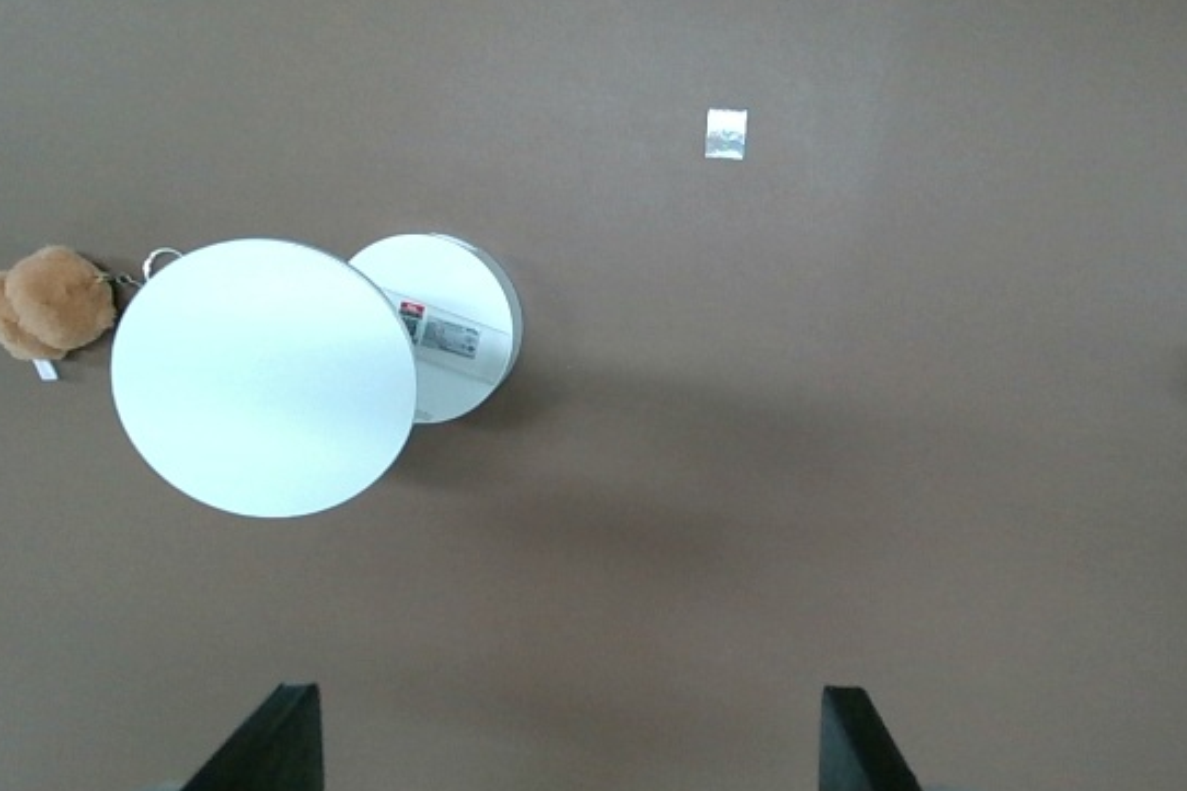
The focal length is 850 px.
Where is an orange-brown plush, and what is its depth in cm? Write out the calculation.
Position in the image: (47, 307)
Opposite edges: (25, 259), (70, 349)
Size in the image = sqrt((70 - 25)**2 + (349 - 259)**2) = 101 px
Real size ~ 6.0 cm
Depth = focal length * real size / size in the image = 850 * 6.0 / 101 = 50.5 cm
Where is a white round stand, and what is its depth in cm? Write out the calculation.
Position in the image: (452, 296)
Opposite edges: (416, 235), (483, 399)
Size in the image = sqrt((483 - 416)**2 + (399 - 235)**2) = 177 px
Real size ~ 10.6 cm
Depth = focal length * real size / size in the image = 850 * 10.6 / 177 = 50.9 cm
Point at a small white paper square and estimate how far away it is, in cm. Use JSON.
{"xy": [723, 121], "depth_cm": 52.2}
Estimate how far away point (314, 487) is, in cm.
35.5
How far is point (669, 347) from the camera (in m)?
0.55
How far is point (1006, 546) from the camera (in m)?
0.57
